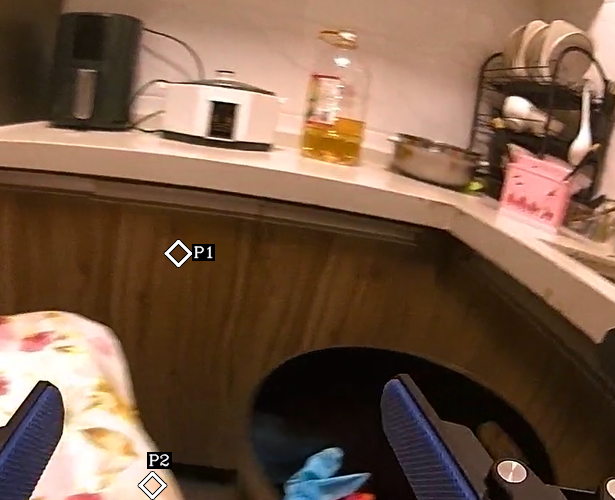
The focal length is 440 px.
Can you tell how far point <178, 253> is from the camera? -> 73 centimetres
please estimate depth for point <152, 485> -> 26 centimetres
